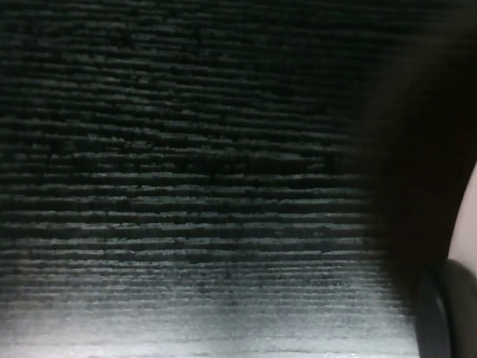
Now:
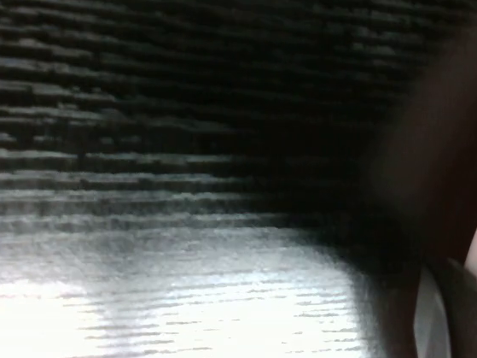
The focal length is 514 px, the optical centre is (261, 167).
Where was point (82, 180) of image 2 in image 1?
[213, 190]
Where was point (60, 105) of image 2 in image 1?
[201, 145]
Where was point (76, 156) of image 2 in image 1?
[209, 175]
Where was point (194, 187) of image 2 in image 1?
[279, 195]
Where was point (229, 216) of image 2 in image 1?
[302, 214]
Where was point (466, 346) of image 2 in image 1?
on the gripper
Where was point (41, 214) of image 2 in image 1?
[189, 211]
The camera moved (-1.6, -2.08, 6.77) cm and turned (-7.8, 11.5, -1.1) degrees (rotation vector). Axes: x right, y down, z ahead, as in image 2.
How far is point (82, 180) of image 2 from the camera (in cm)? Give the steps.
Match in image 1: (213, 190)
Lens distortion: small
Without the rotation = (213, 190) rotated by (7.8, -11.5, 1.1) degrees = (105, 117)
Parallax in y = 117 - 180 = -63 px
Pixels from centre = 117 - 167 = -50 px
Depth = (focal length * move down - pixels from centre * move ahead) / parallax = (514 * (-2.08) - (-50) * 6.77) / (-63) = (-1069.12 - (-338.5)) / (-63) = -730.62 / (-63) = 11.6 cm
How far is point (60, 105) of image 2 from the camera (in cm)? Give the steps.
Match in image 1: (201, 145)
Lens distortion: small
Without the rotation = (201, 145) rotated by (7.8, -11.5, 1.1) degrees = (92, 69)
Parallax in y = 69 - 105 = -36 px
Pixels from centre = 69 - 167 = -98 px
Depth = (focal length * move down - pixels from centre * move ahead) / parallax = (514 * (-2.08) - (-98) * 6.77) / (-36) = (-1069.12 - (-663.46)) / (-36) = -405.66 / (-36) = 11.3 cm
